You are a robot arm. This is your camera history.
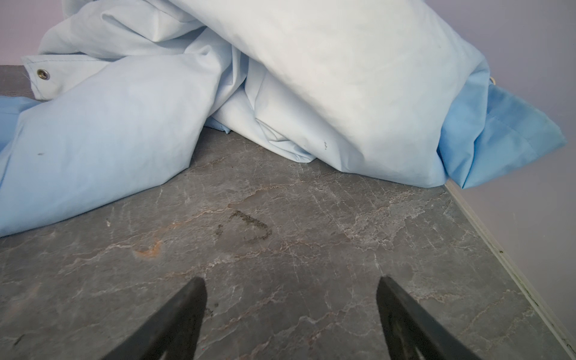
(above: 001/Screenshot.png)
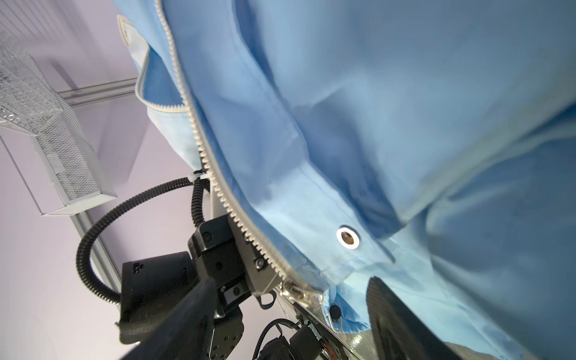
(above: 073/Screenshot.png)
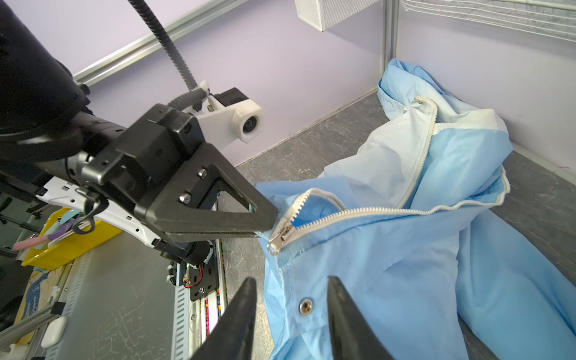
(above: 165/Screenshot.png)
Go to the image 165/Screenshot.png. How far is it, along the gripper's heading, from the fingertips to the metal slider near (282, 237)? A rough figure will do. ~5 centimetres
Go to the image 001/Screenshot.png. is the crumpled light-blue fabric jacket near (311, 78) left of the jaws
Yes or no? No
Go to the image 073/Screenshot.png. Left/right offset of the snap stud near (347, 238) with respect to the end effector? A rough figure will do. 3 centimetres to the right
